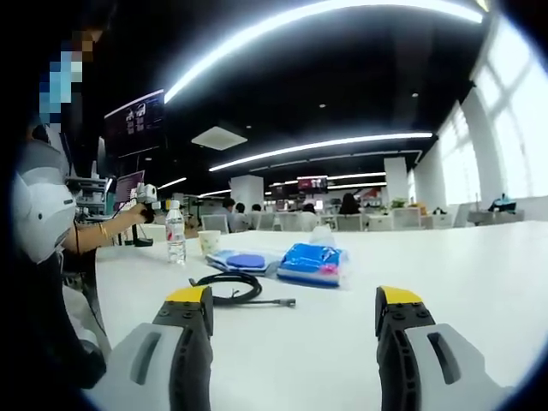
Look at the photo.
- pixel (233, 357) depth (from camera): 0.13 m
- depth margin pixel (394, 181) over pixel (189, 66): 2.94 m
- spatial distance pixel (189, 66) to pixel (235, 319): 2.68 m
